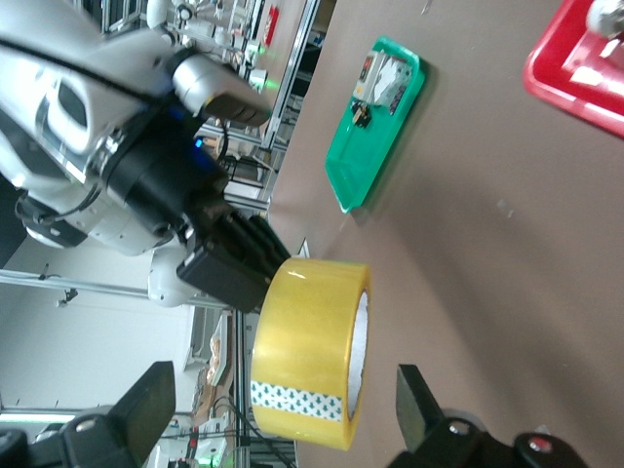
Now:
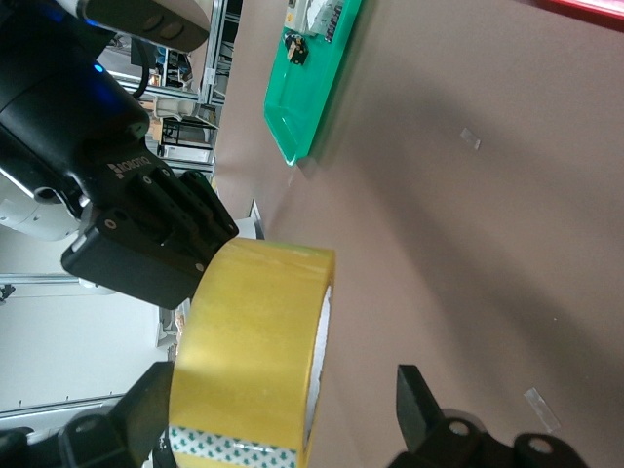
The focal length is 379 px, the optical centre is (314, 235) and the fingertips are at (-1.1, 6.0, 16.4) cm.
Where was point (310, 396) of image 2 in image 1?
[352, 376]
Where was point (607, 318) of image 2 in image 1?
[611, 368]
